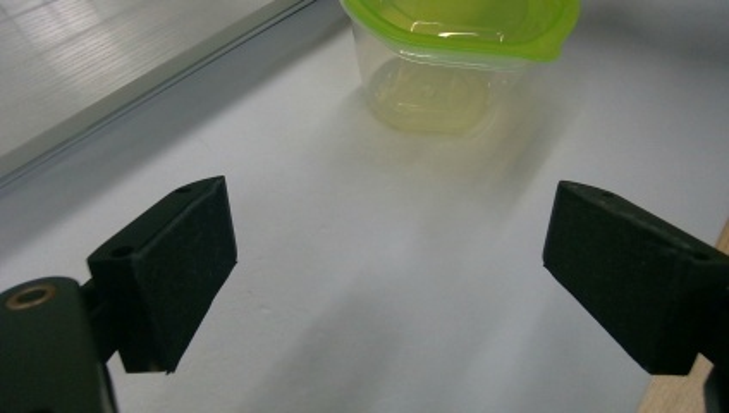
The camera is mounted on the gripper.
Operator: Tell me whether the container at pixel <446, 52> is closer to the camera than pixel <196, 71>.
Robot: Yep
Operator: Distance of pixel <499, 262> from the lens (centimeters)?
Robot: Pixel <499, 262> sits about 15.6 cm away.
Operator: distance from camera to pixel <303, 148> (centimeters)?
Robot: Maybe 19.3 cm.
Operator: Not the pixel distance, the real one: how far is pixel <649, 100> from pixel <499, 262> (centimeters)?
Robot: Roughly 14.3 cm in a straight line.
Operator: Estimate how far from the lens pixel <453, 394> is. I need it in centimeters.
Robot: Roughly 12.9 cm.
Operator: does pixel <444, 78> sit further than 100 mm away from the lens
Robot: Yep
